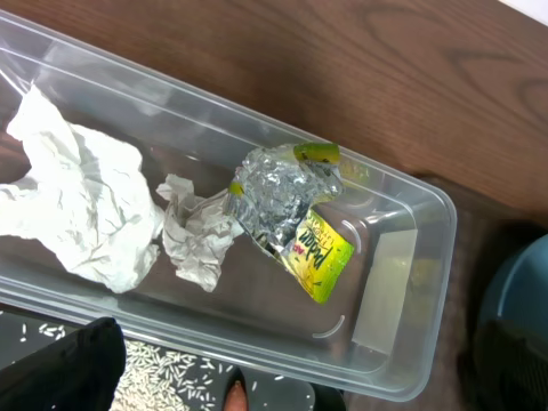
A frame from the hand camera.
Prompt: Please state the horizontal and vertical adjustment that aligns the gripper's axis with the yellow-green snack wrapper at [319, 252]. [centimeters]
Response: right by 2cm / down by 9cm

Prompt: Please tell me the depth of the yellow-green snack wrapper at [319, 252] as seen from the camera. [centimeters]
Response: ~30cm

